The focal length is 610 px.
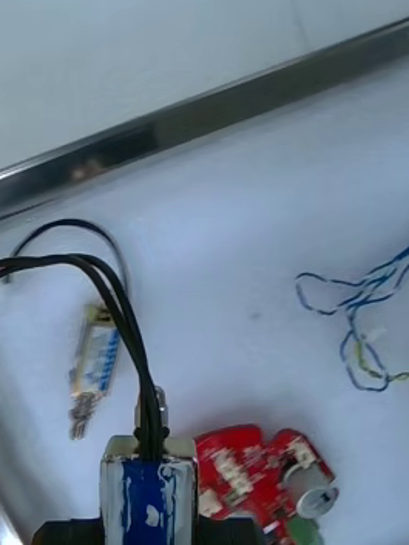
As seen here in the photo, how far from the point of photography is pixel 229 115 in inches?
7.26

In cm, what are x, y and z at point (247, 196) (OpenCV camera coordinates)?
(1.5, -2.8, 22.2)

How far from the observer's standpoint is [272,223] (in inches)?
8.93

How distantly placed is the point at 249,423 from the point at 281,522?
0.182 feet

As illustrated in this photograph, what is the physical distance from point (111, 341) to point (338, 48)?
12.0 centimetres

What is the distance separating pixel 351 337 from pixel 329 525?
3.59 inches

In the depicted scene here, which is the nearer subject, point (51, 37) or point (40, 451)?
point (51, 37)

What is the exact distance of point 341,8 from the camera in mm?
212

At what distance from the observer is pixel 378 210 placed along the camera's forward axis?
0.23 metres

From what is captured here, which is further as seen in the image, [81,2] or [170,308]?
[170,308]

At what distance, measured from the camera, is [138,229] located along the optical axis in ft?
0.71

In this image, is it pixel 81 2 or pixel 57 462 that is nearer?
pixel 81 2

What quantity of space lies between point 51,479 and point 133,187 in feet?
0.40

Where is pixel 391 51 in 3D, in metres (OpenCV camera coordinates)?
(0.057, -0.067, 0.188)

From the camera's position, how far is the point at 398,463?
0.898ft

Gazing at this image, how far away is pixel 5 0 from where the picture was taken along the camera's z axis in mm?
187

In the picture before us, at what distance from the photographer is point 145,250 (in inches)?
8.65

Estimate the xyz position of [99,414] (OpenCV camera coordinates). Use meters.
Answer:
(-0.041, 0.055, 0.235)

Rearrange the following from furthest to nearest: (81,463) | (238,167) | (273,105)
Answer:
(81,463) > (238,167) > (273,105)

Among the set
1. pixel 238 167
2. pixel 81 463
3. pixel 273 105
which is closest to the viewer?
pixel 273 105

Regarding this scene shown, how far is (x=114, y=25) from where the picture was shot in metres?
0.20

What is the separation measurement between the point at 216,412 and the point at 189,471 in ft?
0.51

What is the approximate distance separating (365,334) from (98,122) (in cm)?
13.3
